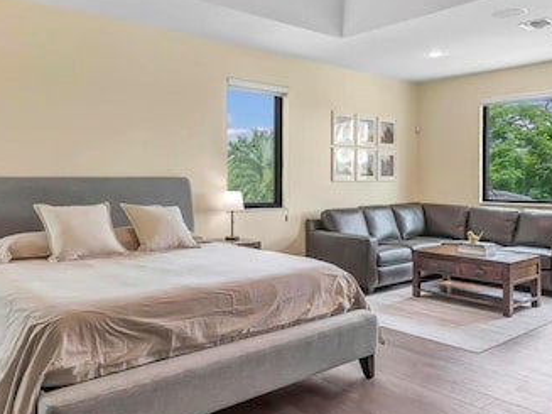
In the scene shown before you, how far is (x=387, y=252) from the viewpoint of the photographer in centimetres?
563

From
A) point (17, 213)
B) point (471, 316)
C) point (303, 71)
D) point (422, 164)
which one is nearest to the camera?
point (17, 213)

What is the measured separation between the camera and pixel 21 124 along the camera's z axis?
3913mm

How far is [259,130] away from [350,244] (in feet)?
5.44

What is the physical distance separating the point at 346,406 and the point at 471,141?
518cm

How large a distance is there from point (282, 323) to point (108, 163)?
7.95 ft

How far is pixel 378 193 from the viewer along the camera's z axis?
7.17 metres

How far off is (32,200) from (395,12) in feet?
11.1

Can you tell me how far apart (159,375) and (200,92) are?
3.42 m

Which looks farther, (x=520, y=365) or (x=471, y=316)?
(x=471, y=316)

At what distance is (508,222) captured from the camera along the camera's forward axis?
617cm

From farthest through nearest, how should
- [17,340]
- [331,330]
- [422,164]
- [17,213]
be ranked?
[422,164]
[17,213]
[331,330]
[17,340]

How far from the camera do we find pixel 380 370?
3.36 meters

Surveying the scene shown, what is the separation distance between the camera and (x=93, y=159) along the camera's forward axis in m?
4.33

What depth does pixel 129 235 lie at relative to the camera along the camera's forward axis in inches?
158

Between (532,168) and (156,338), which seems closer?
(156,338)

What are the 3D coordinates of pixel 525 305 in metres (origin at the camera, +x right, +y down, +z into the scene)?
(2.43, 0.95, 5.00)

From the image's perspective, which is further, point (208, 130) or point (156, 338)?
point (208, 130)

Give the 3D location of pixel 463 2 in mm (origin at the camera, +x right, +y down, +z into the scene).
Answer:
(1452, -1590, 3959)

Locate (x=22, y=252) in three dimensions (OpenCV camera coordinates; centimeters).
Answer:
(-176, 32, 346)

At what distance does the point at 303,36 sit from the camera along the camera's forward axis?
490cm

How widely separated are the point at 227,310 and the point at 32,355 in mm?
935

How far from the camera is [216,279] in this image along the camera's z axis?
109 inches
